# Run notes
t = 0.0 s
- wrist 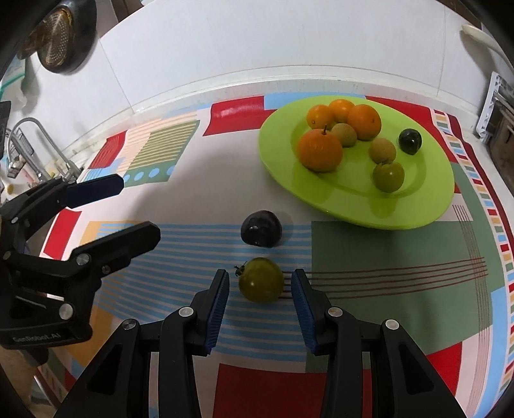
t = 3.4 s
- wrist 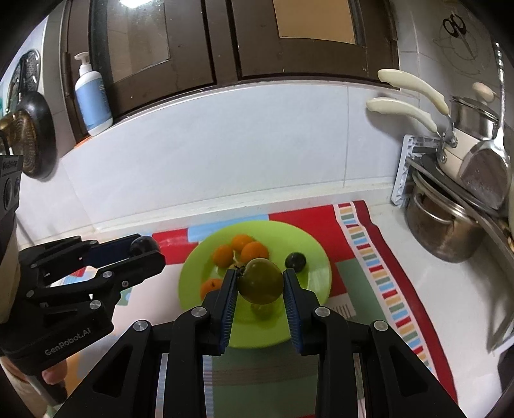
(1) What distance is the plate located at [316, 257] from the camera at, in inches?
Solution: From where the picture was taken, the plate located at [316, 257] is about 10.8 inches away.
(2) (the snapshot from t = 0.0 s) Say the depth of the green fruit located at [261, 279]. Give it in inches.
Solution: Measured from the camera, the green fruit located at [261, 279] is 4.3 inches away.
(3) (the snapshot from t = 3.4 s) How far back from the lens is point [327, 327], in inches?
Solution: Point [327, 327] appears at a camera distance of 2.6 inches.
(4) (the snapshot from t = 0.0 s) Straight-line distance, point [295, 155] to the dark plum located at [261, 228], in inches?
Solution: The dark plum located at [261, 228] lies at a distance from point [295, 155] of about 3.5 inches.
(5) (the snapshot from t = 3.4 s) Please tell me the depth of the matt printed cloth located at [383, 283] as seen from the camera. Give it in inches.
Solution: The matt printed cloth located at [383, 283] is at a depth of 9.5 inches.
